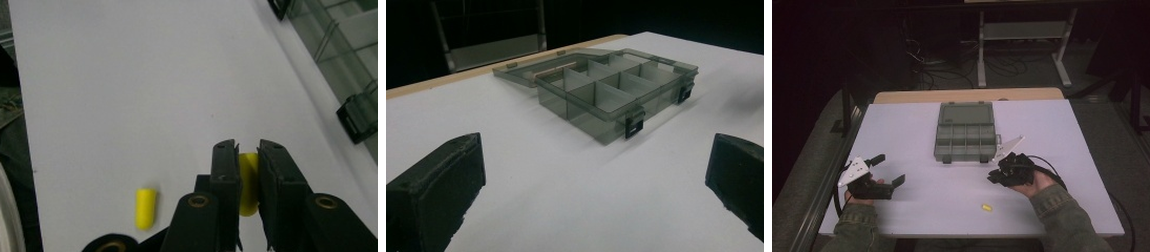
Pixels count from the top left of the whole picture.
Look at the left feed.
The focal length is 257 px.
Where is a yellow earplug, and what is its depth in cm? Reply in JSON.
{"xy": [249, 179], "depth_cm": 8.8}
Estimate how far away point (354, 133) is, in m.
0.172
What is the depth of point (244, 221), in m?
0.164
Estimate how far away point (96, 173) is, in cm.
17.6
